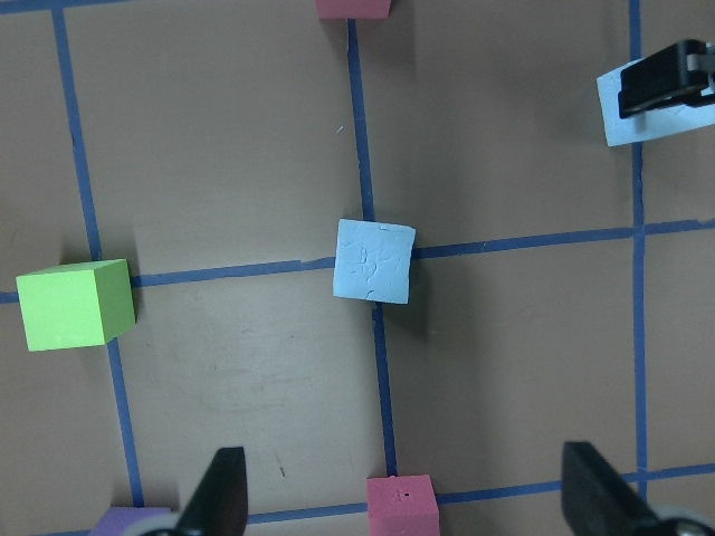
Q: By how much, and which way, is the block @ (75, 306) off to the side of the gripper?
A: 23.3cm to the left
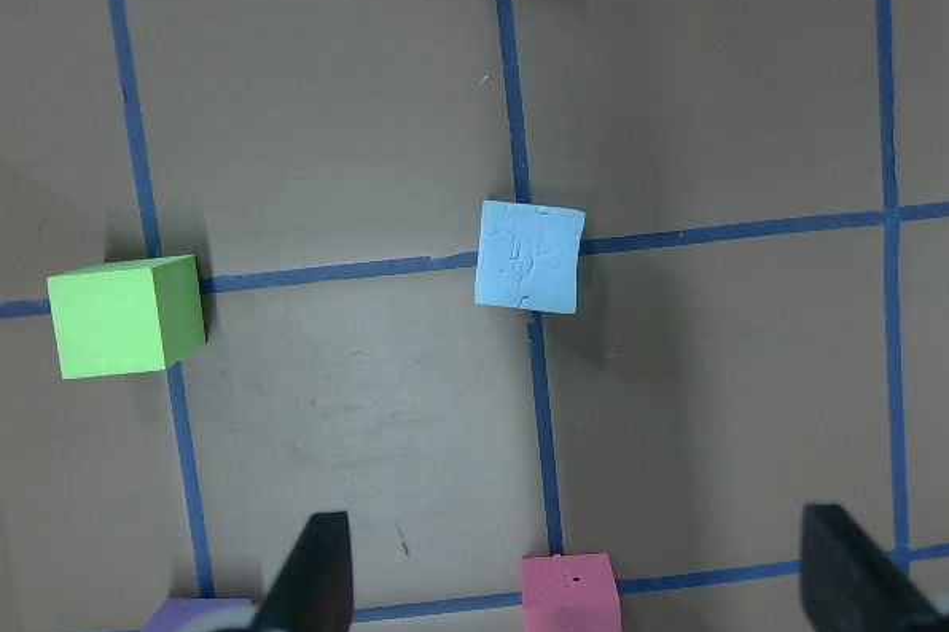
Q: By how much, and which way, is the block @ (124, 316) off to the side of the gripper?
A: 23.5cm to the left
